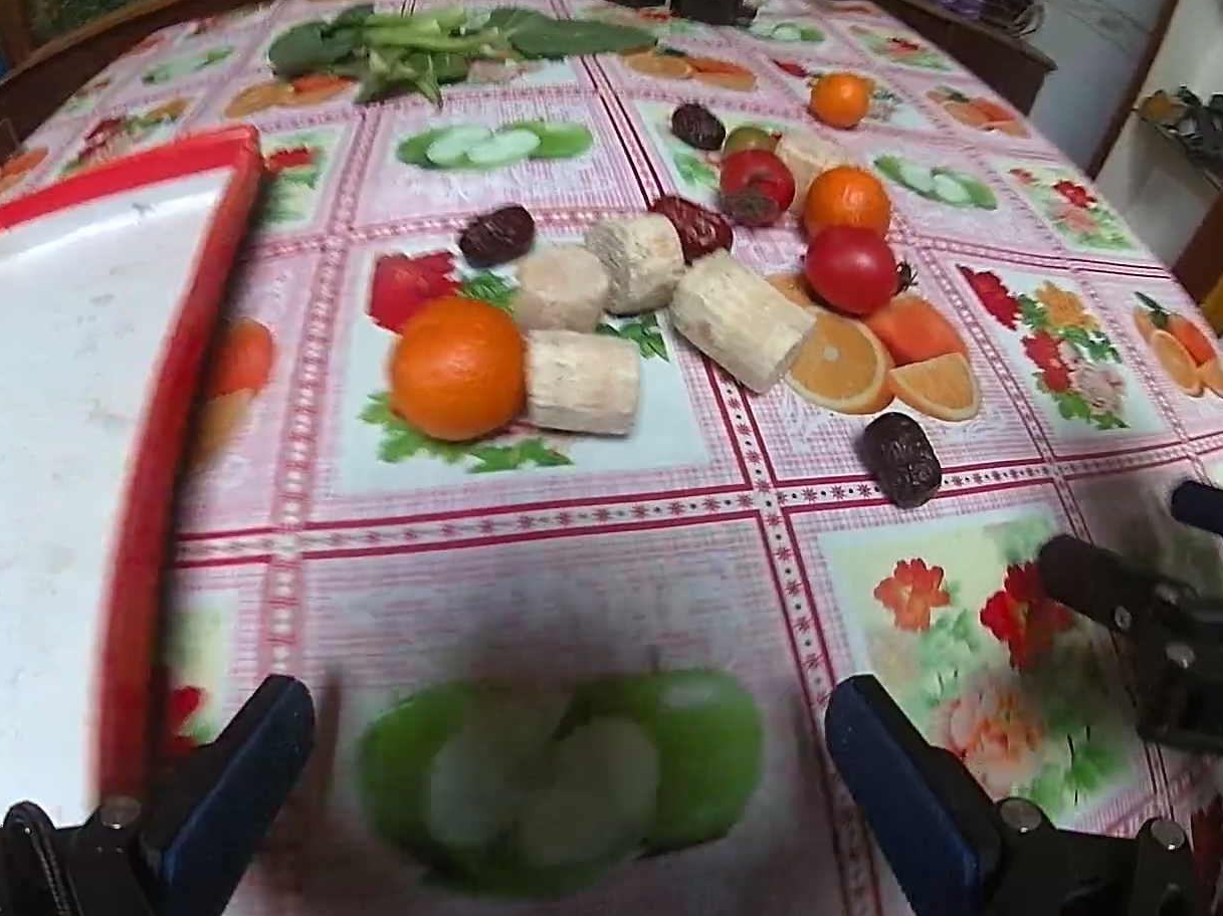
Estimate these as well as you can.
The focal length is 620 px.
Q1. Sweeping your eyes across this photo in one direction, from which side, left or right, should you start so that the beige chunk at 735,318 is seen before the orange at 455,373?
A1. Right

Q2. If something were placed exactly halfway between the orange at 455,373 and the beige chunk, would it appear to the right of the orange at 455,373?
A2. Yes

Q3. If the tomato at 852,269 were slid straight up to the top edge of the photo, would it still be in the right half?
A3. Yes

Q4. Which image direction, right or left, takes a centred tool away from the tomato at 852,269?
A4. Left

